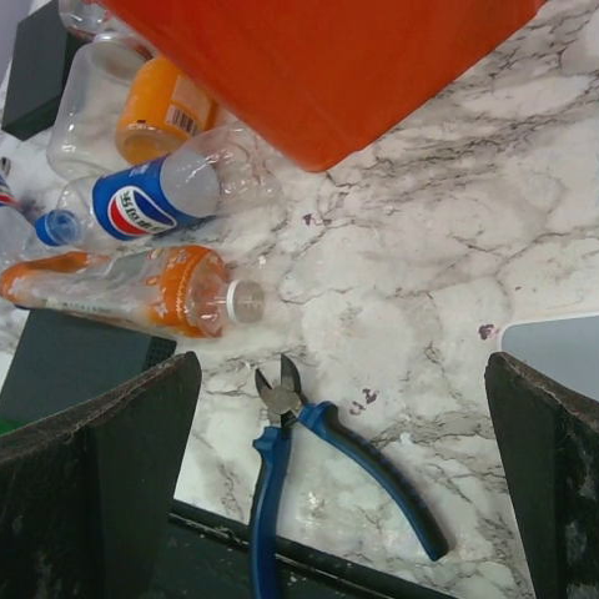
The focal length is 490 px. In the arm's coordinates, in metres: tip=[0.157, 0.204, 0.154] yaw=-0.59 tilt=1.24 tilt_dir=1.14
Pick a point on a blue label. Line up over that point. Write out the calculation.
Blue label: pixel (132, 206)
Going straight down, the gripper lands at: (466, 414)
Error right in the picture ≈ -0.214 m
Error up in the picture ≈ 0.156 m
Picture right, in the arm's axes = (cos(yaw), sin(yaw)) = (cos(-0.59), sin(-0.59)) = (0.831, -0.556)
Picture up, in the arm's axes = (-sin(yaw), cos(yaw)) = (0.556, 0.831)
Move = error right × picture right + error up × picture up = -0.214 × (0.831, -0.556) + 0.156 × (0.556, 0.831) = (-0.091, 0.249) m
New position = tip + move = (0.157, 0.204) + (-0.091, 0.249) = (0.066, 0.453) m
Length of the move = √((-0.091)² + 0.249²) = 0.265 m
Lined up already (within 0.02 m)? 0.265 ≥ 0.02, so no
